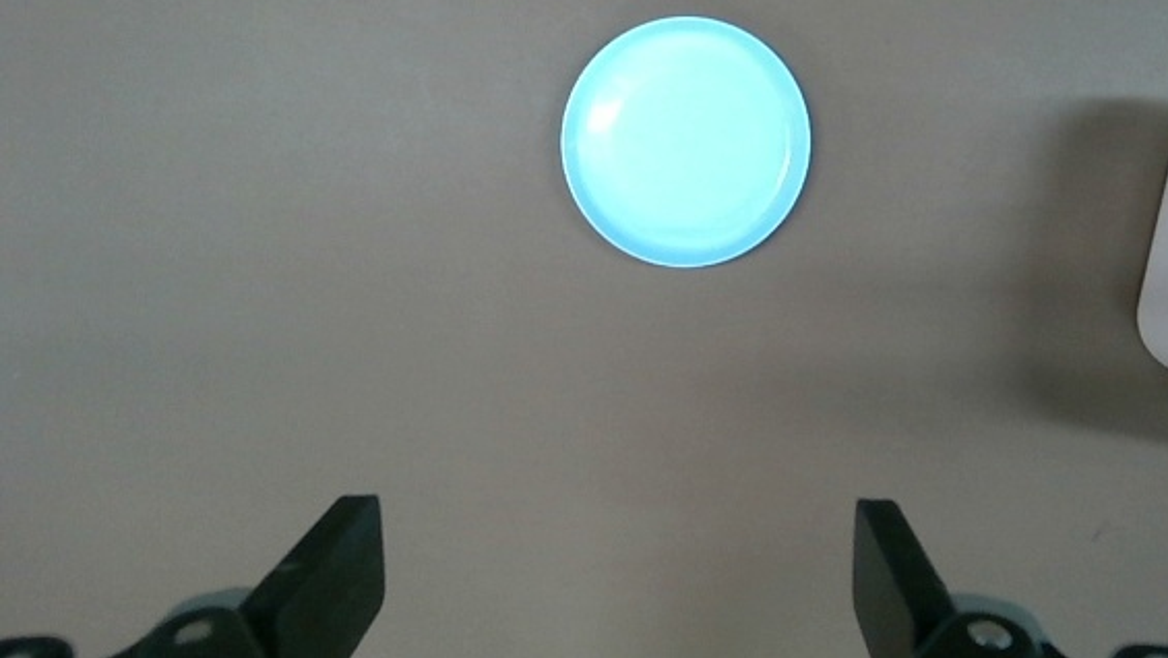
the light blue plate span across: 18 centimetres
